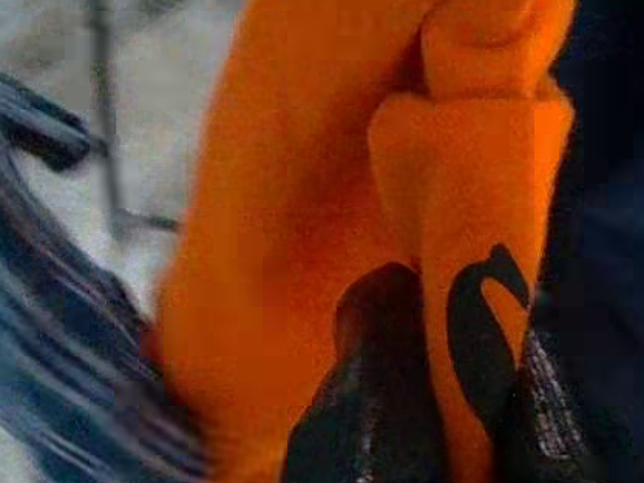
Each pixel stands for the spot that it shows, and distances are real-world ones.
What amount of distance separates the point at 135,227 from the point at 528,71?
2.644 ft

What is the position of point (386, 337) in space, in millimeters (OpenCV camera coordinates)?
(7, 10, 67)

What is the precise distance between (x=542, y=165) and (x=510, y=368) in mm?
23

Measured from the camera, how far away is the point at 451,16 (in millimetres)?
72

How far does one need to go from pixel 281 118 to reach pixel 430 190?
0.100 ft

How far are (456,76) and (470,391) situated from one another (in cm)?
3.6

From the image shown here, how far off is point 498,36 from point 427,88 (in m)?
0.01

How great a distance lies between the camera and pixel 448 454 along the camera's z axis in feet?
0.20

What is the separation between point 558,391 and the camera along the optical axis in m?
0.06

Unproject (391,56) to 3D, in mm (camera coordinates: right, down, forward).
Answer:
(9, -23, 79)

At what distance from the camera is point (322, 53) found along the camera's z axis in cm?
8.4

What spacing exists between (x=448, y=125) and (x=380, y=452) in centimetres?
3.6

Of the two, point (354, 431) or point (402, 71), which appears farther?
point (402, 71)

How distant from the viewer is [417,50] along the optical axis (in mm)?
78

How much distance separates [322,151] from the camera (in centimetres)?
9.3

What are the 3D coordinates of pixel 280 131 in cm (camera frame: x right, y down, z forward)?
(-0.6, -1.6, 9.3)

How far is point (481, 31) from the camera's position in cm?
7.2

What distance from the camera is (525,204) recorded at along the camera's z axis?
0.07 meters

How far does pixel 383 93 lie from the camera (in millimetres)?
84
